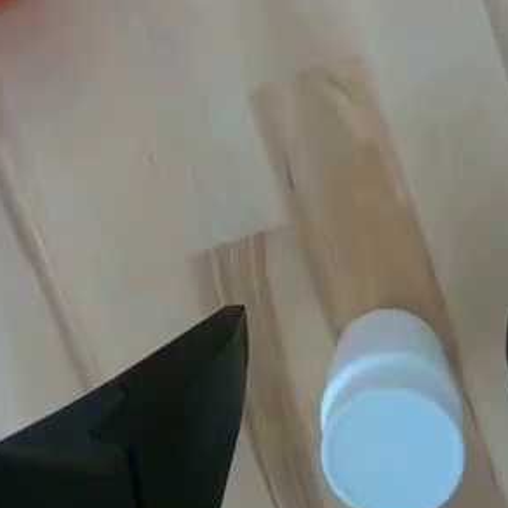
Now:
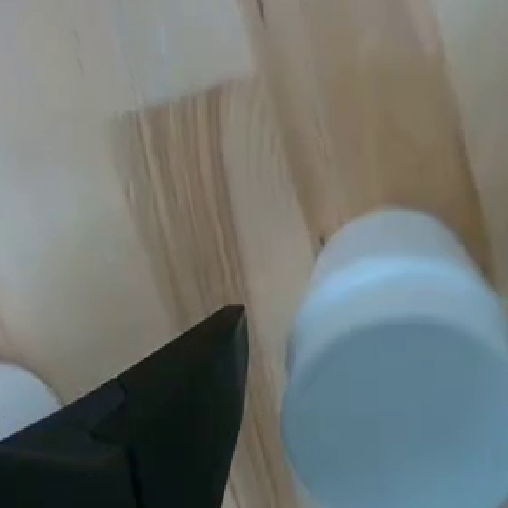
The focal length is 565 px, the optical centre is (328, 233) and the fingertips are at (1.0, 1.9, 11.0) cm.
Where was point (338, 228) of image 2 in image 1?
[348, 324]
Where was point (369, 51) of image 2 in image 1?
[363, 204]
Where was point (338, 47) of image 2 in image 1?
[342, 203]
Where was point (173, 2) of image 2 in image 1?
[230, 178]
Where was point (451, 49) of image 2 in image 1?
[417, 201]
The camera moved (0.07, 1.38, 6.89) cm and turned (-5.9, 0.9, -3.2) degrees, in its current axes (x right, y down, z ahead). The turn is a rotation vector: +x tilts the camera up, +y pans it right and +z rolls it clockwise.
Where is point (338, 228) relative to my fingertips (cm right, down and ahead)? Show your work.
Same point in image 1: (348, 324)
Lens distortion: small
Without the rotation = (348, 324) rotated by (5.9, -0.9, 3.2) degrees = (336, 266)
Parallax in y = 266 - 228 = 38 px
Pixels from centre = 266 - 233 = 33 px
Depth = (focal length * move down - pixels from centre * move ahead) / parallax = (565 * 1.38 - 33 * 6.89) / 38 = (779.7 - 227.37) / 38 = 552.33 / 38 = 14.5 cm
Right of the camera = (x - centre x) * depth / focal length = (338 - 328) * 14.5 / 565 = 0.3 cm
Down from the camera = (y - centre y) * depth / focal length = (228 - 233) * 14.5 / 565 = -0.1 cm
From the fingertips = (right, down, depth) - fingertips = (0.3, -0.1, 14.5) - (1.0, 1.9, 11.0) = (-0.7, -2.0, 3.5) cm
Between the fingers? no
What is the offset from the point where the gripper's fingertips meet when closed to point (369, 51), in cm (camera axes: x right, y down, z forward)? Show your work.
Same point in image 1: (363, 204)
Lens distortion: small
Without the rotation = (363, 204) rotated by (5.9, -0.9, 3.2) degrees = (358, 147)
Parallax in y = 147 - 51 = 96 px
Pixels from centre = 147 - 233 = -86 px
Depth = (focal length * move down - pixels from centre * move ahead) / parallax = (565 * 1.38 - (-86) * 6.89) / 96 = (779.7 - (-592.54)) / 96 = 1372.24 / 96 = 14.3 cm
Right of the camera = (x - centre x) * depth / focal length = (369 - 328) * 14.3 / 565 = 1.0 cm
Down from the camera = (y - centre y) * depth / focal length = (51 - 233) * 14.3 / 565 = -4.6 cm
From the fingertips = (right, down, depth) - fingertips = (1.0, -4.6, 14.3) - (1.0, 1.9, 11.0) = (0.0, -6.5, 3.3) cm
Between the fingers? no
